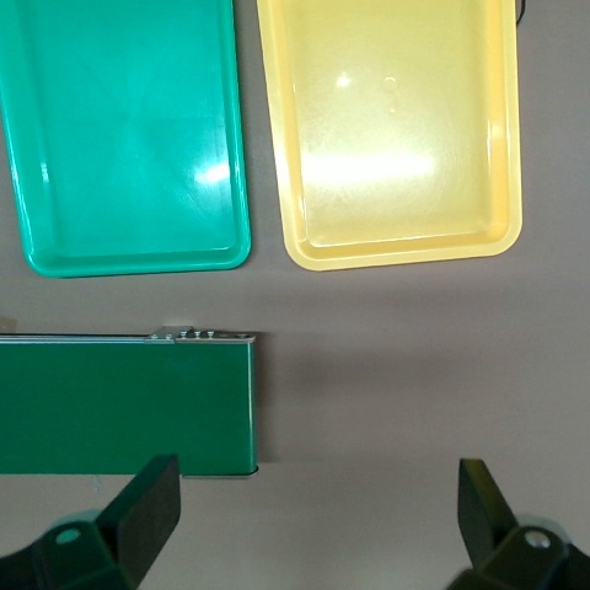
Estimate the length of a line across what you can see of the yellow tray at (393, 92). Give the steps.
Actual size ≈ 26.4 cm
Edge pixels: (273, 136), (517, 125)
Size in pixels = √((517 - 273)² + (136 - 125)²) = 244 px
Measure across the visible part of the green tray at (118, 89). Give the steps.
Actual size ≈ 25.2 cm
Edge pixels: (6, 142), (240, 124)
Size in pixels = √((240 - 6)² + (142 - 124)²) = 235 px
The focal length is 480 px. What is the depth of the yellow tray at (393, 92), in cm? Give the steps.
Depth = focal length · actual size / size in pixels = 480 · 26.4 / 244 = 51.9 cm
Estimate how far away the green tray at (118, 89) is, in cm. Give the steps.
Depth = focal length · actual size / size in pixels = 480 · 25.2 / 235 = 51.5 cm
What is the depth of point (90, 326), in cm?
56.3
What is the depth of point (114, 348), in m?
0.497
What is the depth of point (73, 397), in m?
0.504
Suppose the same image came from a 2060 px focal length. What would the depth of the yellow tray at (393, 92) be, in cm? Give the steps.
Depth = focal length · actual size / size in pixels = 2060 · 26.4 / 244 = 222.9 cm
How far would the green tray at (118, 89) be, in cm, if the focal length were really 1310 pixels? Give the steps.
Depth = focal length · actual size / size in pixels = 1310 · 25.2 / 235 = 140.5 cm
